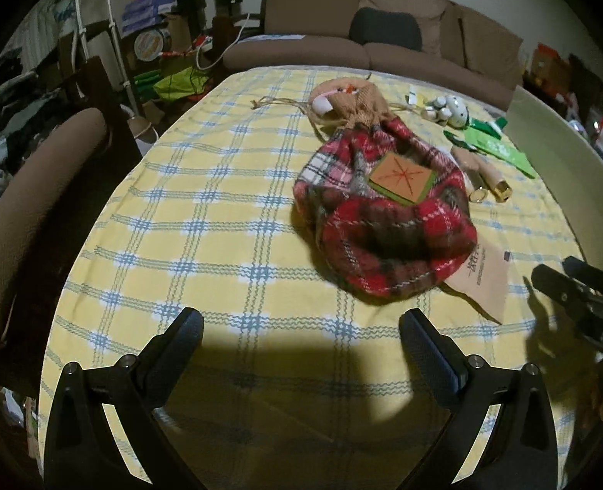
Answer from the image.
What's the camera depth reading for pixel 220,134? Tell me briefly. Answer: Depth: 20.3 centimeters.
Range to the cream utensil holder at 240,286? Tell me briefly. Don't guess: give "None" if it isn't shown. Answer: None
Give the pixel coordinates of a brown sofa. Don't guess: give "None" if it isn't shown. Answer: 341,52
